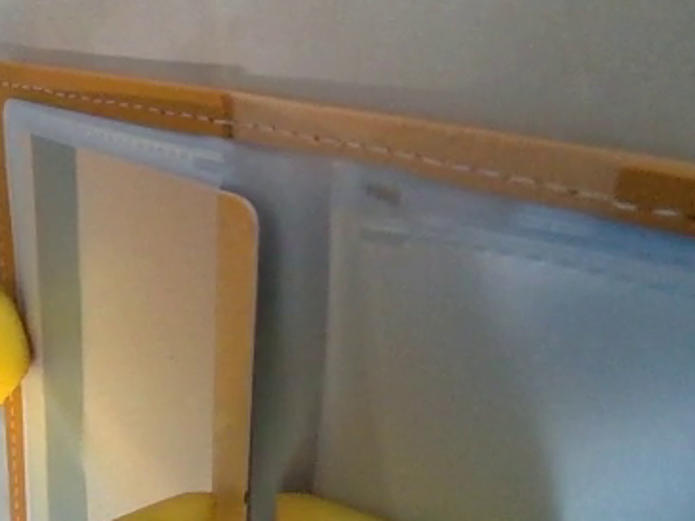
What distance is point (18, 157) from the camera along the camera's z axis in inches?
4.61

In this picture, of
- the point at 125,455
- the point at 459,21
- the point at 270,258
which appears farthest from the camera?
the point at 125,455

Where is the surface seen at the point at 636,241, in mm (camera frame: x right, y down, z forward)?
(23, -2, 64)

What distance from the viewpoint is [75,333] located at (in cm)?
11.7

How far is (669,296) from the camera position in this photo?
64 mm

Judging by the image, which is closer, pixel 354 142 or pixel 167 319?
pixel 354 142

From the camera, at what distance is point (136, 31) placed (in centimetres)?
9.5

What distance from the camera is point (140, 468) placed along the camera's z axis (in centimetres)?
11.5

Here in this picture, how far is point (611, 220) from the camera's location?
6.5 cm

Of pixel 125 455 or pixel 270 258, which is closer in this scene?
pixel 270 258

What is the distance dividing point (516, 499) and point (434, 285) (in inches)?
0.88

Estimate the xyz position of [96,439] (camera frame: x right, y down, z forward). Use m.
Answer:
(-0.042, 0.030, 0.122)

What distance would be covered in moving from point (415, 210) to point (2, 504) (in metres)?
0.139

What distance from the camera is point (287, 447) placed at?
0.094 m

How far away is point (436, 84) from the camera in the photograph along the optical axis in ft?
0.236

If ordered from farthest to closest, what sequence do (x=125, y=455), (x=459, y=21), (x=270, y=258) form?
(x=125, y=455) → (x=270, y=258) → (x=459, y=21)

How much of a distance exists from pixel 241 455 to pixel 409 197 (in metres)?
0.042

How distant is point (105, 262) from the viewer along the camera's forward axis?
10.7cm

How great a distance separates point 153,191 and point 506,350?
0.163 ft

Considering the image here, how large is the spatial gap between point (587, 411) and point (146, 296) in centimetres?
5.9

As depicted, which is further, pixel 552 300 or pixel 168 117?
pixel 168 117

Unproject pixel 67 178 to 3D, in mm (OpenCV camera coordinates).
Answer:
(-42, -12, 109)

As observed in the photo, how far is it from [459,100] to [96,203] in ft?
0.192
